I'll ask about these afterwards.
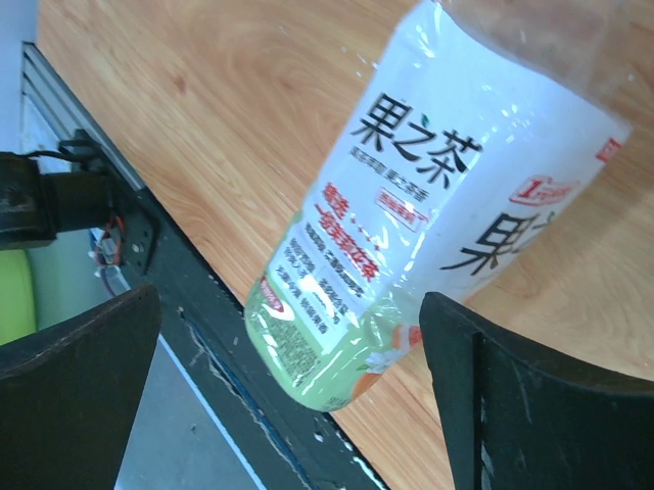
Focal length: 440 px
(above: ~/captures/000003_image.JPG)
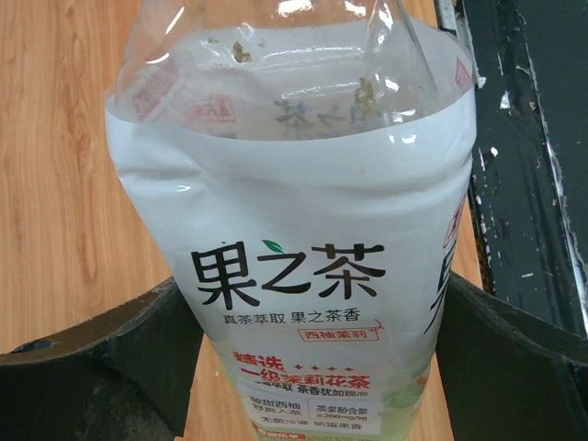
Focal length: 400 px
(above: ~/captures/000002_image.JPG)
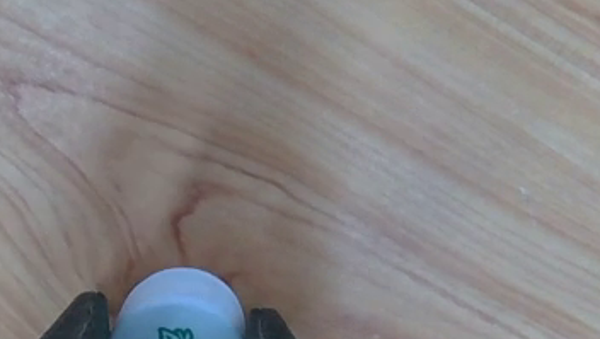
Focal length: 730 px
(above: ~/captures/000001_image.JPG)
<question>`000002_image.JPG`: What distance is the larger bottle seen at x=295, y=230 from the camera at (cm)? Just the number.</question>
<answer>8.4</answer>
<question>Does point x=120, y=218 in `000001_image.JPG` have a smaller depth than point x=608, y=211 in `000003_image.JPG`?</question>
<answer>Yes.</answer>
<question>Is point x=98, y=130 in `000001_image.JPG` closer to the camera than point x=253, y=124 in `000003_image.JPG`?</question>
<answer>Yes.</answer>
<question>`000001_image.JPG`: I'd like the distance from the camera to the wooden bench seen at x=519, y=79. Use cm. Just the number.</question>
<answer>14.4</answer>
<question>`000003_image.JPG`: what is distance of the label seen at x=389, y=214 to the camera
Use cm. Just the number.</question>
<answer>15.9</answer>
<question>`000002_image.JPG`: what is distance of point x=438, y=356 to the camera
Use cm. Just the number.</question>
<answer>12.8</answer>
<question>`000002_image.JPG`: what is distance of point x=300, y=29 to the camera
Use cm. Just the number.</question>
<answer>8.5</answer>
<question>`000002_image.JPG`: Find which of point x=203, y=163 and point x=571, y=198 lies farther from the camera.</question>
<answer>point x=571, y=198</answer>
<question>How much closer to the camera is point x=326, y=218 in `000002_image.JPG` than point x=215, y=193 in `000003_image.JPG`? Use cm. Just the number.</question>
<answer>27.4</answer>
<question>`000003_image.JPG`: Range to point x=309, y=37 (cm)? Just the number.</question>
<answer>26.4</answer>
